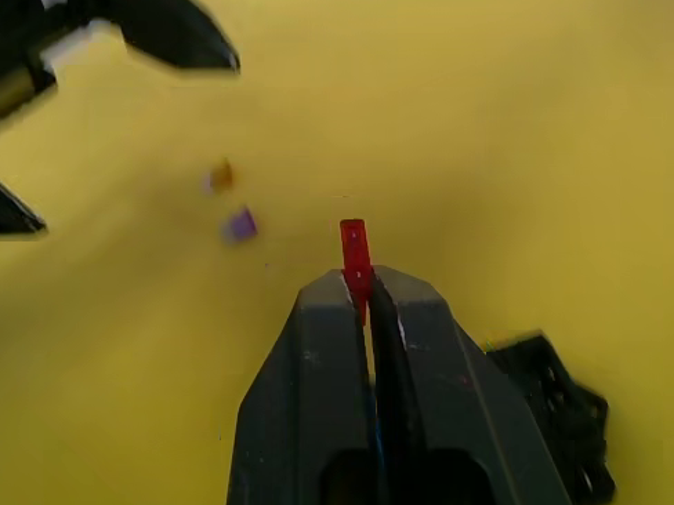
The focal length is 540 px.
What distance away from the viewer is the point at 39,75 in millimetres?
187

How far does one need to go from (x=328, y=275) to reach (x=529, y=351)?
100mm

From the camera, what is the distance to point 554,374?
166 millimetres

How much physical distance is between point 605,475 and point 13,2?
0.231 metres

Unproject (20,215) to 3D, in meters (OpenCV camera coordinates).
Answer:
(-0.079, -0.009, 0.132)

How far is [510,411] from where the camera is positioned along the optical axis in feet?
0.212

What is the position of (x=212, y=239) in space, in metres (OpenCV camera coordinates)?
(-0.064, -0.007, 0.278)

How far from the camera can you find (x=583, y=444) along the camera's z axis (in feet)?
0.504

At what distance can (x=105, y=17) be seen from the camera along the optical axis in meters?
0.189

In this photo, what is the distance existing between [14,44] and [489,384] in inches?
7.42

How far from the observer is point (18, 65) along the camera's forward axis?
17.9 cm

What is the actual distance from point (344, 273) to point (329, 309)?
22mm

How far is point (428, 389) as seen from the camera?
6.5cm

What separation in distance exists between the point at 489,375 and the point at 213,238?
0.226 meters

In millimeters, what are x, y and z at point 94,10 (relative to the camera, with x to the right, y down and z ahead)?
(-86, -86, 187)

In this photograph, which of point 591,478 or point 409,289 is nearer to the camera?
point 409,289

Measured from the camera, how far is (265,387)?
6.8cm

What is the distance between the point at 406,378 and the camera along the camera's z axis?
0.068 metres
